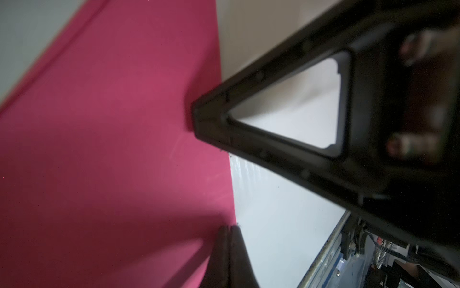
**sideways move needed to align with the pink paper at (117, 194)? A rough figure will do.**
I'd say 5cm to the left.

